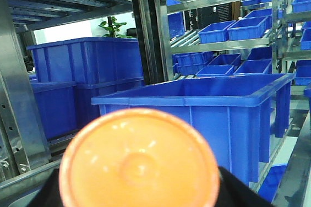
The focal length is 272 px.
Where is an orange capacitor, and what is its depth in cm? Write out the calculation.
Pixel: (139, 176)
Endpoints: (59, 180), (219, 180)
Size in pixels = 219 - 59 = 160 px
Actual size: about 5.0 cm
Depth = focal length * actual size / size in pixels = 272 * 5.0 / 160 = 8.5 cm
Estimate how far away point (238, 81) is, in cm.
81.0
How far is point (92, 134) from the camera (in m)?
0.094
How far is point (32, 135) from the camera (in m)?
0.593
